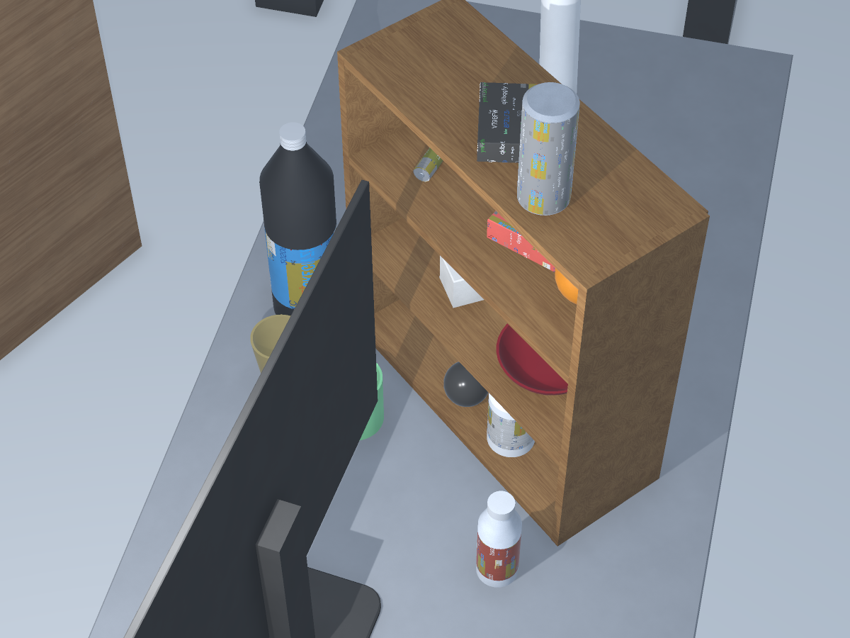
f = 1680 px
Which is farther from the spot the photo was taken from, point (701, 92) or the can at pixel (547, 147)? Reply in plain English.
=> Point (701, 92) is more distant.
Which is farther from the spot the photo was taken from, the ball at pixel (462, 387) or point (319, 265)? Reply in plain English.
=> The ball at pixel (462, 387) is more distant.
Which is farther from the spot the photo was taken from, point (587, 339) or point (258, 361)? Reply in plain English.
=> Point (258, 361) is more distant.
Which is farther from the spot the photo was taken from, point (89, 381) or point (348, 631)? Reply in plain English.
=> Point (89, 381) is more distant.
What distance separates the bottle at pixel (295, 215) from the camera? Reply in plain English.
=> The camera is 1.98 m from the bottle at pixel (295, 215).
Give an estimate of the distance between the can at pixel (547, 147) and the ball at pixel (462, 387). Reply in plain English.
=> I'd say 0.51 m.
